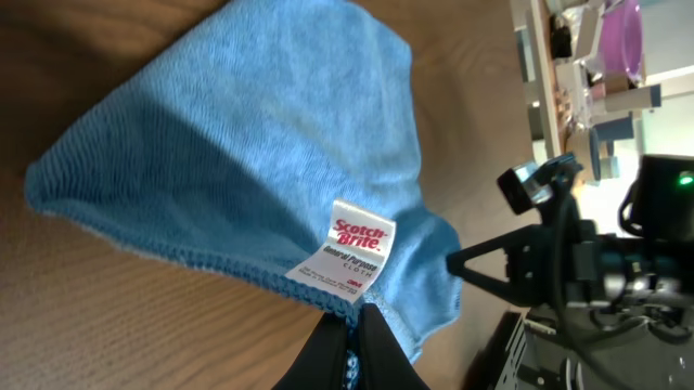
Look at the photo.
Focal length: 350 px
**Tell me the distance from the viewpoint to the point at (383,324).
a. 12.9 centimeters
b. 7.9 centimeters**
b

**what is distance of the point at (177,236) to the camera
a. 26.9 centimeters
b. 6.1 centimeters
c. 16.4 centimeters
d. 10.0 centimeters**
c

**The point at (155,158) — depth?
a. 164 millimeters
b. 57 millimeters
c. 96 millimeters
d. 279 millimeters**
a

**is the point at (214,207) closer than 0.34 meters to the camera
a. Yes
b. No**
a

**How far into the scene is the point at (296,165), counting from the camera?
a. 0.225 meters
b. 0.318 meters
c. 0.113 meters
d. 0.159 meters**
a

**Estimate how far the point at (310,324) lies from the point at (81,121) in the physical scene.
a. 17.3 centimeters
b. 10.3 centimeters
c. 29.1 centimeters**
a

